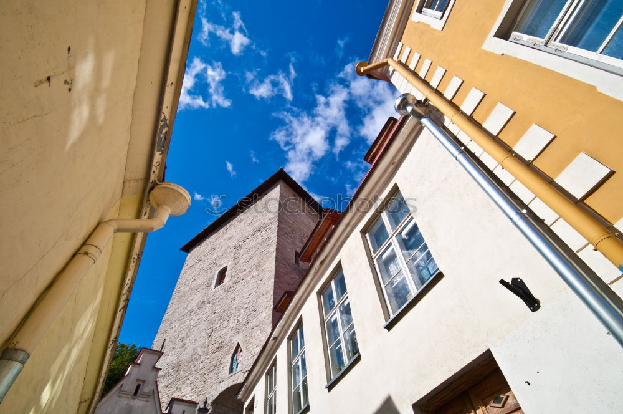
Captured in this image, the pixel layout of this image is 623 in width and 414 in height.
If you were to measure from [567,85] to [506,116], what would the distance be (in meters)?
0.58

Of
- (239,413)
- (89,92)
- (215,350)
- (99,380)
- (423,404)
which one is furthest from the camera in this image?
(215,350)

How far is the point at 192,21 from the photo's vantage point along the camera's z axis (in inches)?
121

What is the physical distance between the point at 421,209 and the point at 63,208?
3458 mm

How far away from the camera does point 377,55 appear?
6551 mm

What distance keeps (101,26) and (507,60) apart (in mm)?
3339

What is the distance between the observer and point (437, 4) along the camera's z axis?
16.2 ft

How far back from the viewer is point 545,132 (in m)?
2.65

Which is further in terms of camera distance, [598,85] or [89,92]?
[598,85]

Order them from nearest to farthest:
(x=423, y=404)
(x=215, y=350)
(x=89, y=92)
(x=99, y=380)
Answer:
1. (x=89, y=92)
2. (x=423, y=404)
3. (x=99, y=380)
4. (x=215, y=350)

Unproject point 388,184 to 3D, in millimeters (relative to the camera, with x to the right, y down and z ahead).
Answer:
(1173, -337, 5008)

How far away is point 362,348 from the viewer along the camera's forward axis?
4.37 m

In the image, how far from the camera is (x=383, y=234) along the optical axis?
496 cm

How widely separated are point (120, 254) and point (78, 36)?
9.77 feet

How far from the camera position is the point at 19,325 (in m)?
1.93

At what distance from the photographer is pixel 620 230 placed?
2072 mm

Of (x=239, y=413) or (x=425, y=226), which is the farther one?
(x=239, y=413)

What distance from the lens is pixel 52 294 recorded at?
2102 mm

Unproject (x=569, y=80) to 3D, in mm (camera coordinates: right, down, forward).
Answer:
(1951, -958, 2482)

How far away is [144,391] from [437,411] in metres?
7.76

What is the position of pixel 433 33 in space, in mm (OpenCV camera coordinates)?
(1721, -2430, 4617)

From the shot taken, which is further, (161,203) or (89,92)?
(161,203)

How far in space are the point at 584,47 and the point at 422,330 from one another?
9.11 ft
